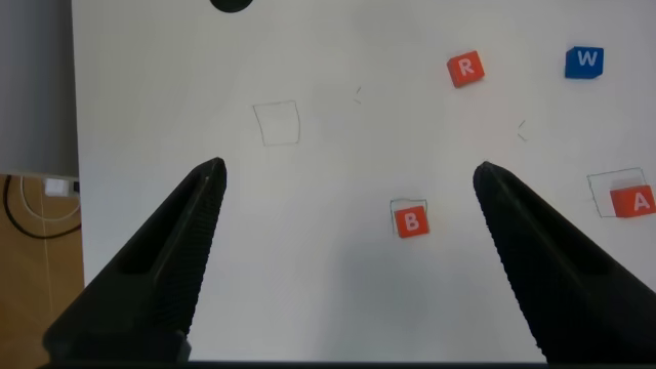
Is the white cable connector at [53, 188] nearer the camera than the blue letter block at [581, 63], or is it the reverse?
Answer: The blue letter block.
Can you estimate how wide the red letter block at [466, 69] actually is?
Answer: 3.3 centimetres.
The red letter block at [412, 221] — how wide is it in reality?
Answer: 3.2 centimetres.
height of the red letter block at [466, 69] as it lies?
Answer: 1.8 centimetres.
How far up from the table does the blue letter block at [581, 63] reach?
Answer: 1.6 centimetres.
